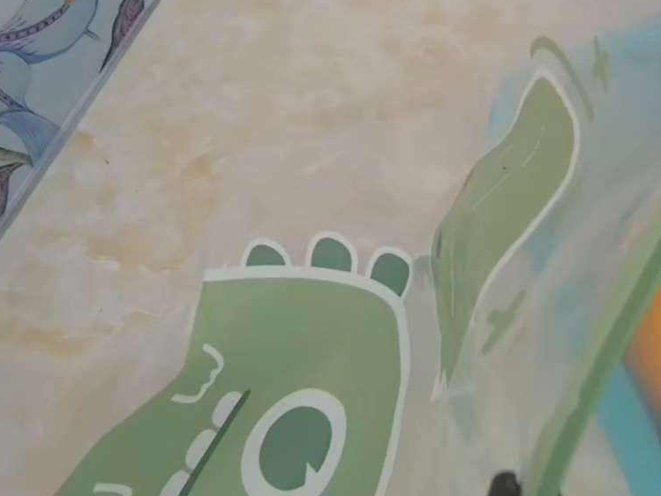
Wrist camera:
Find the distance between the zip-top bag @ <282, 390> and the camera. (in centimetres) ~34cm
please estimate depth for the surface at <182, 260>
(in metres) ~0.38m
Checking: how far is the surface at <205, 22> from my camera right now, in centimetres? ~44cm
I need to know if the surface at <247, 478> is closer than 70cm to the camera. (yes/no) yes
